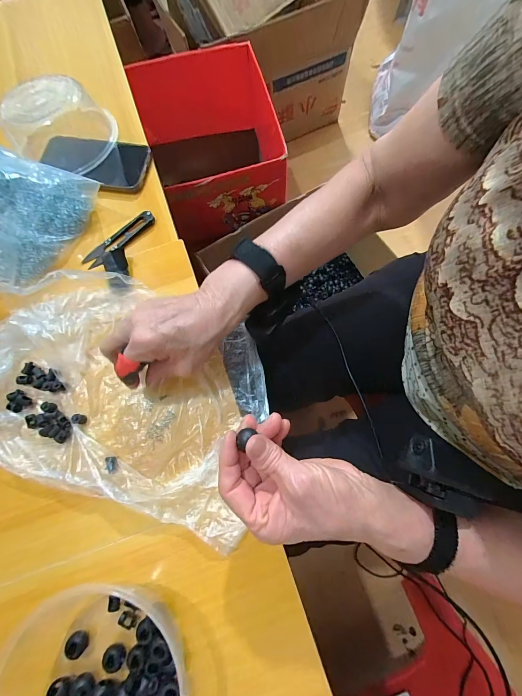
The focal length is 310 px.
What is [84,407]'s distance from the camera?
1.066ft

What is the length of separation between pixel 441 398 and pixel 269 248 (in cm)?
21.6

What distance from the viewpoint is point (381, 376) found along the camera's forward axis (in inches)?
17.10

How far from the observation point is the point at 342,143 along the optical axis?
110.3 centimetres

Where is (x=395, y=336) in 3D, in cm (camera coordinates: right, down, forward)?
(17.8, -1.5, 40.7)

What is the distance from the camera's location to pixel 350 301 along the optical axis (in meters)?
0.403

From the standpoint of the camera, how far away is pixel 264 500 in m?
0.222

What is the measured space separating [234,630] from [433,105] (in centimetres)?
44.7

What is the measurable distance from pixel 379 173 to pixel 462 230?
127 millimetres

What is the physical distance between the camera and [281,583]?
0.275 m

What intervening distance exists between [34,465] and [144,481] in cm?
10.9

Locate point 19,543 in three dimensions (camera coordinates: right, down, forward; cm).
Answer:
(-23.0, 18.6, 29.3)

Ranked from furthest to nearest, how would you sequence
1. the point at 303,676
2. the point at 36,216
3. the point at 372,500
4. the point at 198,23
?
the point at 198,23 > the point at 36,216 > the point at 303,676 > the point at 372,500

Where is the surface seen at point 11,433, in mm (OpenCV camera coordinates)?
(-256, 88, 315)

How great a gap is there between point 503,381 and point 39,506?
0.403m

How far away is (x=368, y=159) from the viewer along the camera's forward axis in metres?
0.291

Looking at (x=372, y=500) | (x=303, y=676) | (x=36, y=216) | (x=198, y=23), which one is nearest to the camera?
(x=372, y=500)

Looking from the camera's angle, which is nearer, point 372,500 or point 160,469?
point 372,500

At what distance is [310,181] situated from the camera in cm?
108.0

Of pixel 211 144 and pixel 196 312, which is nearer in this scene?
pixel 196 312

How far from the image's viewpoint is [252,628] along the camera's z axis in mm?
267

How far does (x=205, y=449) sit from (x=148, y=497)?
0.216ft

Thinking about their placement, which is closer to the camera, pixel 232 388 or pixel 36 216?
pixel 232 388
